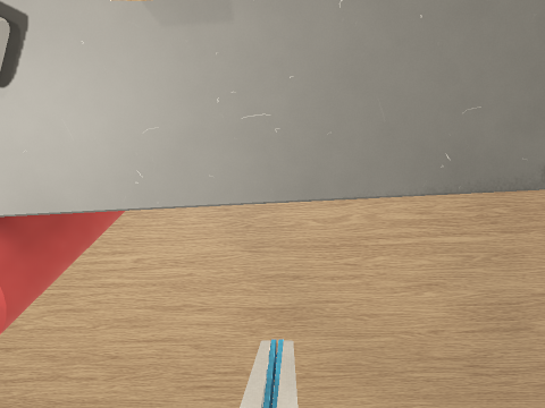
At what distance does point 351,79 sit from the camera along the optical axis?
10.31 inches

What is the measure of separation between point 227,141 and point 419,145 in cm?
11.0

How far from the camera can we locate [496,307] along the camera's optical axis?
39.85 inches

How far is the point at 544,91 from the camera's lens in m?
0.252

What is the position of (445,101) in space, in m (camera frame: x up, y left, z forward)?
(0.056, -0.095, 0.260)

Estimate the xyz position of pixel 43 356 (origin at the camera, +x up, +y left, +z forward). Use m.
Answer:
(-0.363, 0.542, 1.197)

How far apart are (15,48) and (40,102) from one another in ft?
0.101

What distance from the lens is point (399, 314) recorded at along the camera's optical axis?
1045 mm

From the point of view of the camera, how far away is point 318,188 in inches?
11.33

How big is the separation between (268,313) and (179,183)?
0.827 m

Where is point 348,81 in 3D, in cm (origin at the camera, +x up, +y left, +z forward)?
(6.7, -4.1, 26.2)

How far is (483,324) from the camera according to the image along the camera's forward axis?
3.385ft

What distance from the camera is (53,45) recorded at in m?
0.274

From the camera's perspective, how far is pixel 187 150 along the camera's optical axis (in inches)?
11.35

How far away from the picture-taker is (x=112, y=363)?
1183 millimetres

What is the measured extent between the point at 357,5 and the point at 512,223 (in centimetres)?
82.8
